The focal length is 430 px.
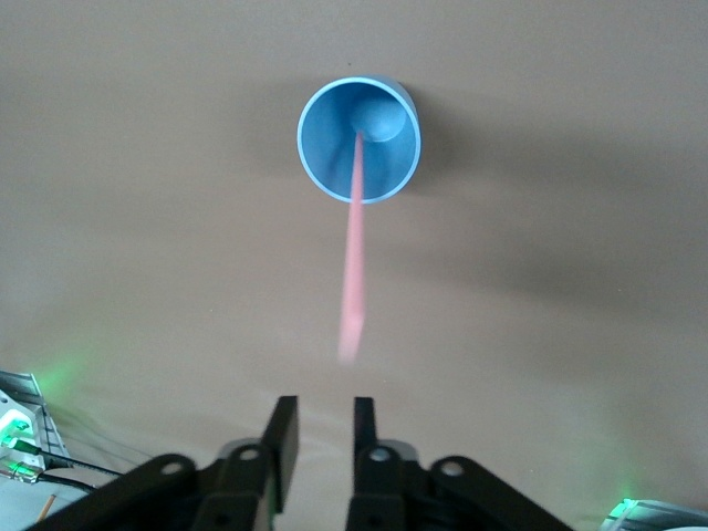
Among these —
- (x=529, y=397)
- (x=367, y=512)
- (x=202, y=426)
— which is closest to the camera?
(x=367, y=512)

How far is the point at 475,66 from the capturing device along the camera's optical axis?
32.9 cm

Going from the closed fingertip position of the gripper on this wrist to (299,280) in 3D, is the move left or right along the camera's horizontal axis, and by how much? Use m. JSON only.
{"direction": "left", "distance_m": 0.050}

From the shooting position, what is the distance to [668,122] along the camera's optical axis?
326 millimetres

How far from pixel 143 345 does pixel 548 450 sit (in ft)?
1.728

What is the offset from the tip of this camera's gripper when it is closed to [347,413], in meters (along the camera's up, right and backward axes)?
(-0.127, -0.001, -0.383)

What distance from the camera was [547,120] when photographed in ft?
1.112

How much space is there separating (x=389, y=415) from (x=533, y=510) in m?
0.463

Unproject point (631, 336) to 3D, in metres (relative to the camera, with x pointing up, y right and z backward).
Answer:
(-0.070, 0.275, -0.426)

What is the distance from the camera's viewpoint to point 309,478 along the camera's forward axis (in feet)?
2.081

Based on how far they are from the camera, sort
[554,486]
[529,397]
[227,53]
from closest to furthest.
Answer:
[227,53] < [529,397] < [554,486]

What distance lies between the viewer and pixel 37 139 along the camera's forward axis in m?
0.420

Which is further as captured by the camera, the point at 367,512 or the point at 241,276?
the point at 241,276

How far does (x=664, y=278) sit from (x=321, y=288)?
32.7 cm

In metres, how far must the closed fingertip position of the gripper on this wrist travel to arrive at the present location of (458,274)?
0.285

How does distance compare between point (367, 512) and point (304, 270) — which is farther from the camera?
point (304, 270)

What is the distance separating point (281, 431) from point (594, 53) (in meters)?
0.338

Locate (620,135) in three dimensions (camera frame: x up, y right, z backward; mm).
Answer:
(104, 209, -336)

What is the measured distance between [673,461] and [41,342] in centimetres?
81.6

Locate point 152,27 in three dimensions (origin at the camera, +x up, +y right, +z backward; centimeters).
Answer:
(19.9, -17.0, -35.1)

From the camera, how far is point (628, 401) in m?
0.467

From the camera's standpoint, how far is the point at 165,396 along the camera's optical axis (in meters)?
0.591

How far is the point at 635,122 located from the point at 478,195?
0.129 meters

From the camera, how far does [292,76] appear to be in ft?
1.159

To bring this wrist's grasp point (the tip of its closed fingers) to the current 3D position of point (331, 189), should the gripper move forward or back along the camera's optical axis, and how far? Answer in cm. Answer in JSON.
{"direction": "forward", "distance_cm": 12.9}

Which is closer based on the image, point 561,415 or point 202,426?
point 561,415

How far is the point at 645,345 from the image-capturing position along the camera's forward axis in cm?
42.8
